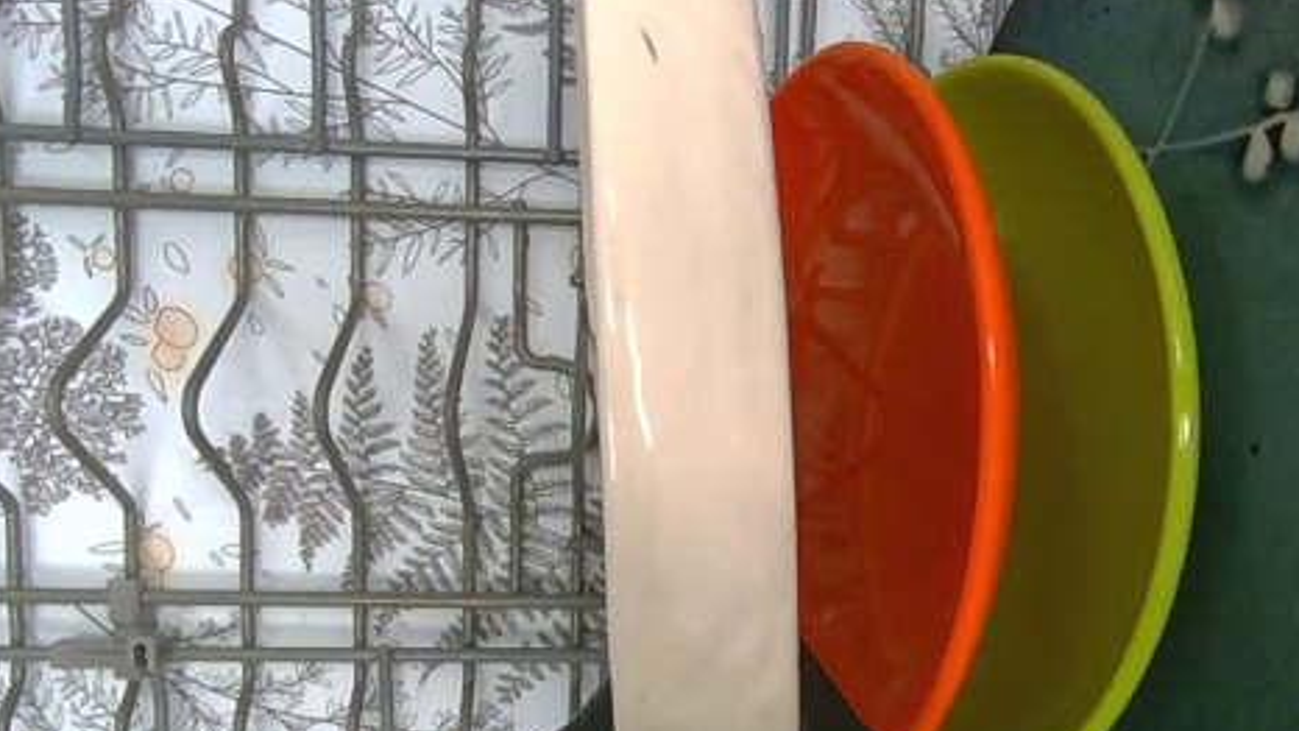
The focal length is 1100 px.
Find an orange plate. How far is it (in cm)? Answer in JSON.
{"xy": [876, 210], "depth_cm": 21.7}
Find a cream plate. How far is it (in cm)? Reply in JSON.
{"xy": [678, 154], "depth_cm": 8.3}
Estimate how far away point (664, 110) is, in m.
0.083
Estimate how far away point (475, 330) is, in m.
0.290
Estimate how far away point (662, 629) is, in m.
0.084
